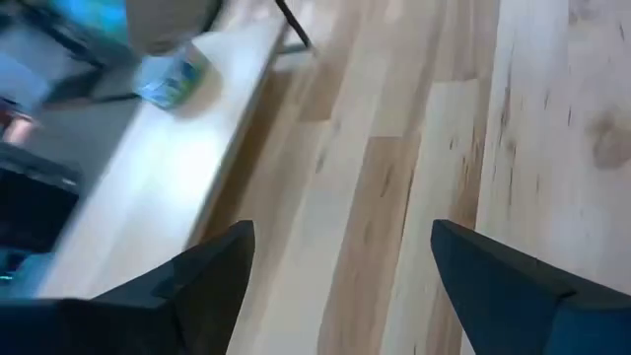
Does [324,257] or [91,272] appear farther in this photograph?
[91,272]

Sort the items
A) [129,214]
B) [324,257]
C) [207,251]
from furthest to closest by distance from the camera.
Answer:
1. [129,214]
2. [324,257]
3. [207,251]

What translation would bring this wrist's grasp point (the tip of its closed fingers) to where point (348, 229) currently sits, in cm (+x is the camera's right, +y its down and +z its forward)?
(1.3, 1.7, 12.9)

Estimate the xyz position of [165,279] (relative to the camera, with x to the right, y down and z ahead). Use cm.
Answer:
(-3.1, 2.0, 6.5)

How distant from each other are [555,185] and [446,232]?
0.437 feet

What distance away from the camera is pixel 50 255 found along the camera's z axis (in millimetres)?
2258

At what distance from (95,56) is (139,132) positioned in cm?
371.9

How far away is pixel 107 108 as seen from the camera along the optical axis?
115.85 inches

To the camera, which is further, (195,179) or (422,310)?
(195,179)

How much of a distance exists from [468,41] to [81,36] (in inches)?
154.25

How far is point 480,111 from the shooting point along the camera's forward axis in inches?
8.92

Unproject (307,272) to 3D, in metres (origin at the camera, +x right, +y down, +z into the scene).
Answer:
(-0.008, 0.069, 0.241)

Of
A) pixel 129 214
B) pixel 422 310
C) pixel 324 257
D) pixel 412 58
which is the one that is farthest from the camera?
pixel 129 214

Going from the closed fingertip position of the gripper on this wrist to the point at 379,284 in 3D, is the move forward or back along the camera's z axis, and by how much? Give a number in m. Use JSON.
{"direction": "forward", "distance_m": 0.101}

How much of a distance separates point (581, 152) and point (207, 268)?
215 mm

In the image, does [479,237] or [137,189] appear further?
[137,189]

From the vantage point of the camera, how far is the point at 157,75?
341 mm

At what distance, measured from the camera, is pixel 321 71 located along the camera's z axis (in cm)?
33.2

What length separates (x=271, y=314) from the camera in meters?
0.241

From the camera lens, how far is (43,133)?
11.439 ft

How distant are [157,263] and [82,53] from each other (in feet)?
12.853

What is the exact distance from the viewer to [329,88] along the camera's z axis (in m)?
0.315

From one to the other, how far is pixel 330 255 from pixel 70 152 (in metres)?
3.567

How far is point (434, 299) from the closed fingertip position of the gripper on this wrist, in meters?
0.113

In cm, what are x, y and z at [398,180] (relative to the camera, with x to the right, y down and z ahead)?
(6.0, 0.0, 23.5)

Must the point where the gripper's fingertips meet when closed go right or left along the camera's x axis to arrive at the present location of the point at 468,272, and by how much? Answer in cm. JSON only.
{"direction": "right", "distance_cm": 3.0}

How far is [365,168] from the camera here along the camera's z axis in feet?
0.837
